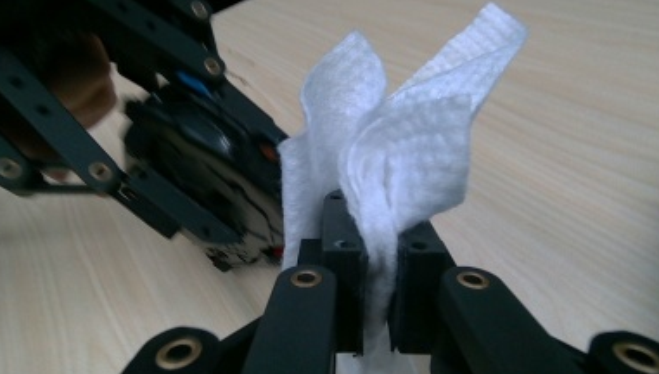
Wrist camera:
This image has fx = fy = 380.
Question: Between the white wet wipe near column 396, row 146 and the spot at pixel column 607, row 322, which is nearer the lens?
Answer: white wet wipe near column 396, row 146

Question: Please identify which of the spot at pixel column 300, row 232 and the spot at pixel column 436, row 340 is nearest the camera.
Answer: spot at pixel column 436, row 340

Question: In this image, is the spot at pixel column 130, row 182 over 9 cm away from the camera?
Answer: Yep.

